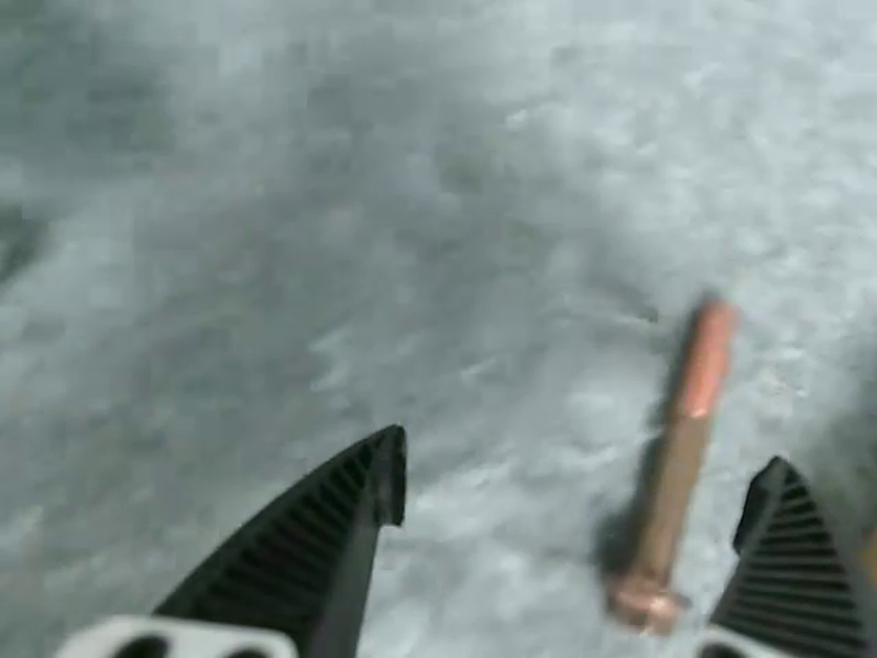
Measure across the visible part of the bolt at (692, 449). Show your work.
True size ≈ 7.7 cm
Opposite edges: (636, 628), (734, 320)
Size in pixels = √((734 − 636)² + (628 − 320)²) = 323 px
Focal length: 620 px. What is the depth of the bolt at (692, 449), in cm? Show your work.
Depth = focal length × true size ÷ size in pixels = 620 × 7.7 ÷ 323 = 14.8 cm
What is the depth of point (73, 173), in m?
0.143
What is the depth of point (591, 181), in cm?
15.6
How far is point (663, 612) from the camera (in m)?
0.142
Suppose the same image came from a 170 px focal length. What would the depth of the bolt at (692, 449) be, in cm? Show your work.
Depth = focal length × true size ÷ size in pixels = 170 × 7.7 ÷ 323 = 4.1 cm
